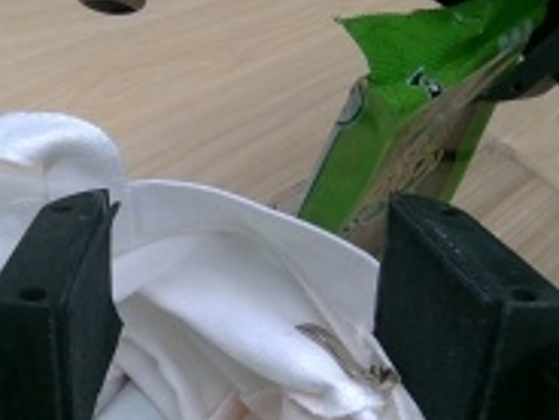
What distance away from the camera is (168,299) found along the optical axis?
0.706 feet

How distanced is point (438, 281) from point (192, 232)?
0.13 metres

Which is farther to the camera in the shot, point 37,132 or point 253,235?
point 253,235

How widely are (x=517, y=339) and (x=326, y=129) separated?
33.7cm

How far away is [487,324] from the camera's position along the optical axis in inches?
3.21

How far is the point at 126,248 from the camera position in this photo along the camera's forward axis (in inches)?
8.17

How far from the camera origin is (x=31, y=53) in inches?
15.16

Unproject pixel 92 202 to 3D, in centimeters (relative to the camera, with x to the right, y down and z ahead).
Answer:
(-3.0, -0.1, 10.4)

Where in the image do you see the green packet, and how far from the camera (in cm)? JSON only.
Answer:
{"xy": [411, 111], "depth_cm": 20.2}

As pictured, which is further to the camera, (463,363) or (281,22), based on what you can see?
(281,22)

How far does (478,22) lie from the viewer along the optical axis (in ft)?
0.75

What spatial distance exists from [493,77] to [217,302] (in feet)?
0.42

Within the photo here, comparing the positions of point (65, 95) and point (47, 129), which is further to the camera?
point (65, 95)

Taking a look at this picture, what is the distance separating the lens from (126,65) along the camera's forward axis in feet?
1.32

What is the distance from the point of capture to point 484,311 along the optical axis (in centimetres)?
8.2

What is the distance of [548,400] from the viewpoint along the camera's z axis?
0.08 m

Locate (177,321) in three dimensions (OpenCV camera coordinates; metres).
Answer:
(-0.034, 0.037, 0.218)
